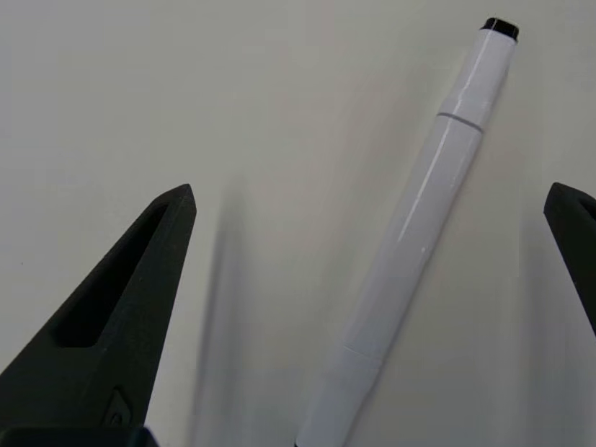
what is distance between the black marker near column 421, row 228 and the point at column 86, row 35
Roughly is fine. Use a full sentence.
Answer:
As the crow flies, the black marker near column 421, row 228 to the point at column 86, row 35 is 138 millimeters.
Hey, which is nearer the camera, the point at column 86, row 35 or the black marker near column 421, row 228? Use a full sentence.
Answer:
Of the point at column 86, row 35 and the black marker near column 421, row 228, the lower depth value goes to the black marker near column 421, row 228.
Is the distance from the camera to the point at column 595, row 281 greater than the distance to the point at column 210, row 332? Answer yes or no.
Answer:
no
Need depth of the point at column 341, row 217 from the camera. Roughly is fine. Use a full sentence.
Answer:
The range from the camera to the point at column 341, row 217 is 159 millimeters.
Is the point at column 432, row 74 out past 79 millimeters from the camera? Answer yes or no.
Answer:
yes
